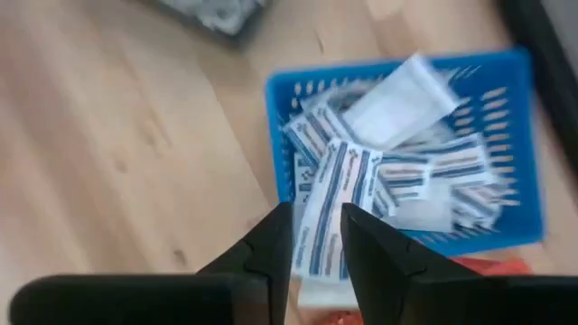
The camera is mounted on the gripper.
fingertips to the blue tray at (482, 109) along approach axis (cm): 9
the blue tray at (482, 109) offset above or below gripper aim (wrist camera) (cm; use signs: + is down): -2
the blue tray at (482, 109) sideways distance from gripper (cm; positive means left): -11
